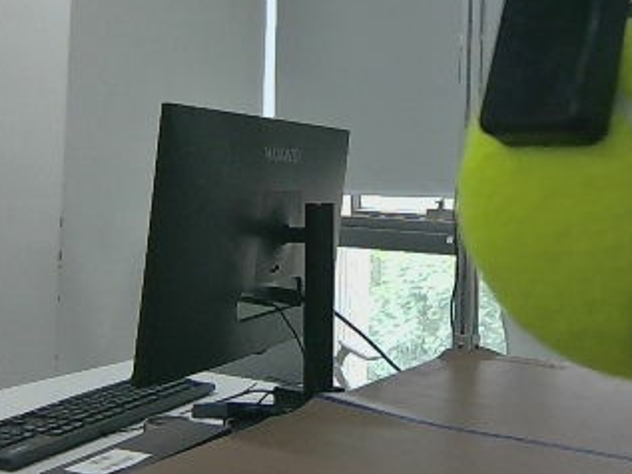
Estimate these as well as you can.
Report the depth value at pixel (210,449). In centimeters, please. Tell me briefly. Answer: Pixel (210,449) is at a depth of 95.1 cm.
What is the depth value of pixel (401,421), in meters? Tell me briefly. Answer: Pixel (401,421) appears at a camera distance of 1.045 m.
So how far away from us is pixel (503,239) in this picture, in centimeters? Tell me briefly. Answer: In camera coordinates, pixel (503,239) has a depth of 15.1 cm.
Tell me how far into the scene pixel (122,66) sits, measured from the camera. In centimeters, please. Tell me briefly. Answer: Pixel (122,66) sits 255.8 cm from the camera.
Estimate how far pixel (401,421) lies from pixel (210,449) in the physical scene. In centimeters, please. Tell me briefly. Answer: The vector from pixel (210,449) to pixel (401,421) has a length of 21.8 cm.
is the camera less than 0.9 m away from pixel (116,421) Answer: no
